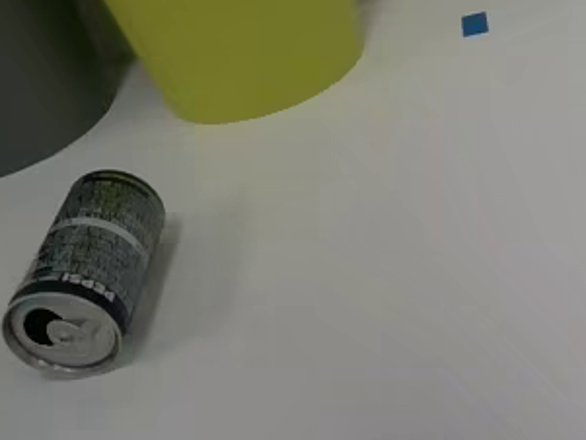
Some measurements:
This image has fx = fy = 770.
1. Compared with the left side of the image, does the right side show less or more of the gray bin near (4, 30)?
less
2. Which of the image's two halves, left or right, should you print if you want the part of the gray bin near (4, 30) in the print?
left
